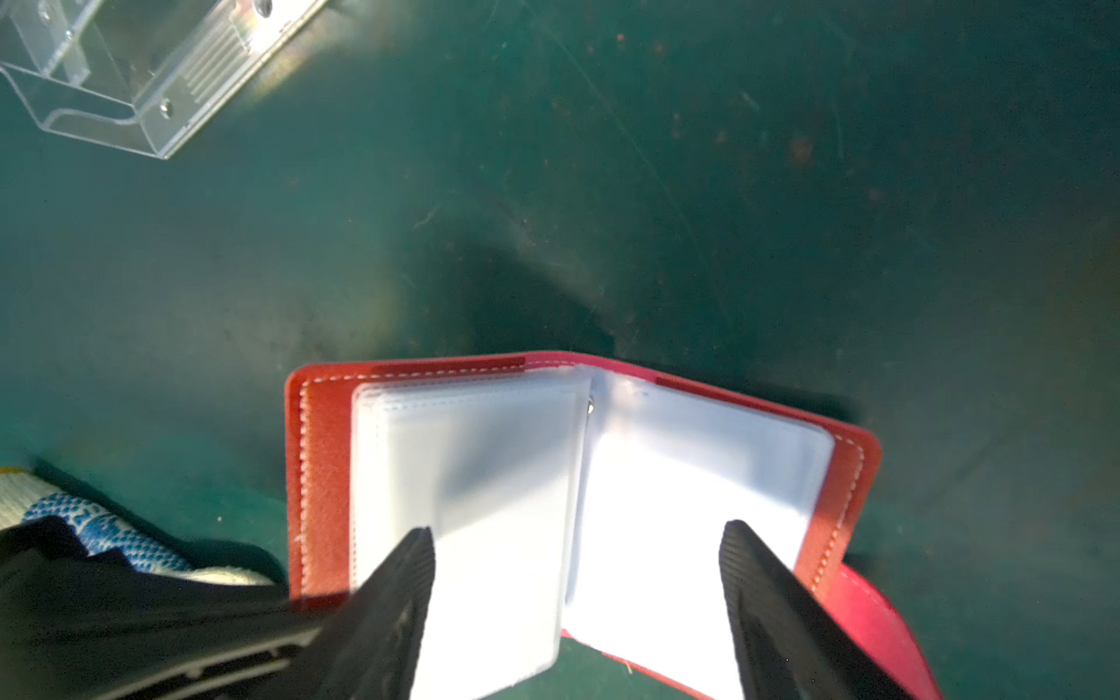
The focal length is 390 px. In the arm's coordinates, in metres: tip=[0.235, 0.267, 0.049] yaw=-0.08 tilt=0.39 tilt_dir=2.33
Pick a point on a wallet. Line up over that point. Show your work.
Wallet: pixel (577, 470)
Spot straight below the gripper: (598, 504)
Offset right in the picture: about -0.005 m
Offset up in the picture: about 0.012 m
Picture right, in the arm's axes = (cos(yaw), sin(yaw)) = (cos(-0.08), sin(-0.08)) = (0.997, -0.080)
Picture up, in the arm's axes = (-sin(yaw), cos(yaw)) = (0.080, 0.997)
Move = offset right * picture right + offset up * picture up = -0.005 * (0.997, -0.080) + 0.012 * (0.080, 0.997) = (-0.004, 0.012) m
Target = tip + move = (0.235, 0.267) + (-0.004, 0.012) = (0.231, 0.279) m
Length of the move = sqrt((-0.004)^2 + 0.012^2) = 0.013 m
Lined up before moving (within 0.02 m)? 0.013 < 0.02, so yes
